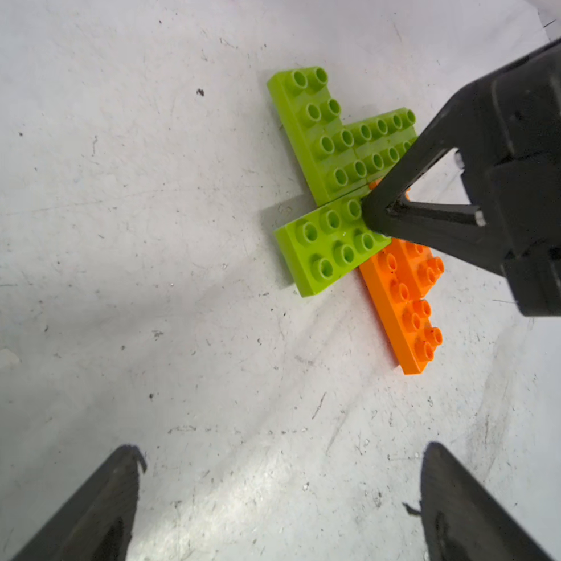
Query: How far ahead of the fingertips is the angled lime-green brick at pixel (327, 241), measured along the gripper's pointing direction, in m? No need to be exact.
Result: 0.09 metres
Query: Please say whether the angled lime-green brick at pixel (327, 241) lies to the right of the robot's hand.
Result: Yes
